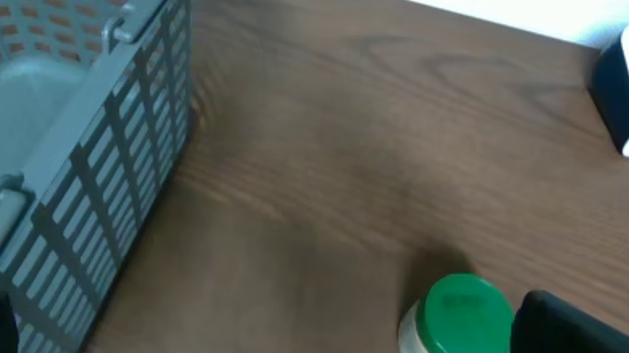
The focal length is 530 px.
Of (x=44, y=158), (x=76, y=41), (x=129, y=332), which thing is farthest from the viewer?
(x=76, y=41)

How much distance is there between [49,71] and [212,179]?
21.4 centimetres

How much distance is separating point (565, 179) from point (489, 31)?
21.0cm

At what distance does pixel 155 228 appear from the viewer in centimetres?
49.1

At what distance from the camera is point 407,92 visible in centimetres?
60.2

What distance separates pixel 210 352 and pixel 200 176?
0.169m

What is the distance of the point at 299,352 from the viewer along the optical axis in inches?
17.90

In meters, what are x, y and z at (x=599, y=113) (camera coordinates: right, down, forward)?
(0.316, -0.072, 0.615)

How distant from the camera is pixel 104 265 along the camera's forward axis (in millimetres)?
382

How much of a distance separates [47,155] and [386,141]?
0.402m

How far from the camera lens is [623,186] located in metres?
0.571

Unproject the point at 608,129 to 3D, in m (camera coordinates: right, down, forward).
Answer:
(0.319, -0.053, 0.602)

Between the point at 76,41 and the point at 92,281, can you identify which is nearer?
the point at 92,281

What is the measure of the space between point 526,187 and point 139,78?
414 mm

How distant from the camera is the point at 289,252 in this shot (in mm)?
495

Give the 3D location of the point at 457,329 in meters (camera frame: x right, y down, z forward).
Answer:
(0.100, 0.108, 0.395)

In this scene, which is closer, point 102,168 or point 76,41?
point 102,168

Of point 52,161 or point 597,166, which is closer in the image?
point 52,161

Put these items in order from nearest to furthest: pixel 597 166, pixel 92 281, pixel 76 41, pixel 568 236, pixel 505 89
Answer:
pixel 92 281
pixel 76 41
pixel 568 236
pixel 597 166
pixel 505 89

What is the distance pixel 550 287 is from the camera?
1.673 feet

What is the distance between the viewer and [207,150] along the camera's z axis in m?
0.538

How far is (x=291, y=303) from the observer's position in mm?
474

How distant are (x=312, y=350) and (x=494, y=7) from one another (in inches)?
18.32
